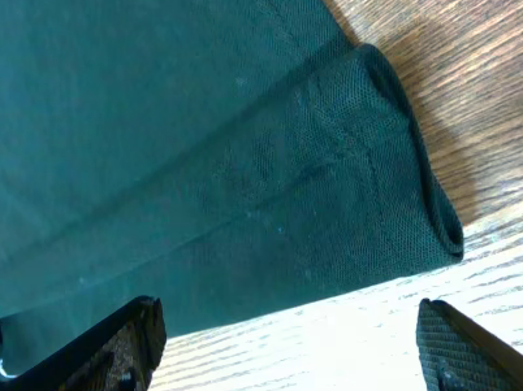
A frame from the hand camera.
**Question:** How big a vertical shift, in the gripper's own frame, aims the gripper at the dark fabric @ column 151, row 138?
**Answer:** That's 0.002 m up, gripper frame.

**Question:** Quick one: is the dark fabric @ column 151, row 138 leftward of the tool tip?
**Answer:** yep

**Question:** fingertips to the dark fabric @ column 151, row 138, forward component along the gripper's axis only?
**Answer:** About 0.106 m along the axis.

